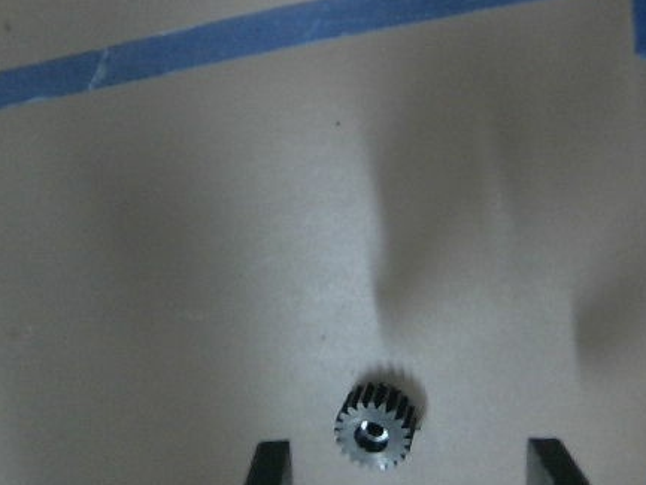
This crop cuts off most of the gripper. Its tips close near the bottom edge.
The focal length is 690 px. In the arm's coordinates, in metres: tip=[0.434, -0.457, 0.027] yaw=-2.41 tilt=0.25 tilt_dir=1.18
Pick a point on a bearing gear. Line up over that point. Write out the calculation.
Bearing gear: at (379, 433)
Where the gripper would land: (427, 405)
Gap right in the image: about -0.014 m
Gap up in the image: about -0.008 m
Image right, in the arm's axes = (cos(yaw), sin(yaw)) = (cos(-2.41), sin(-2.41)) = (-0.744, -0.668)
Image up, in the arm's axes = (-sin(yaw), cos(yaw)) = (0.668, -0.744)
Move = gap right * image right + gap up * image up = -0.014 * (-0.744, -0.668) + (-0.008) * (0.668, -0.744) = (0.005, 0.015) m
Goal = tip + move = (0.434, -0.457) + (0.005, 0.015) = (0.439, -0.442) m
Length of the move = sqrt(0.005^2 + 0.015^2) = 0.016 m
Lined up already (within 0.02 m)? 0.016 < 0.02, so yes
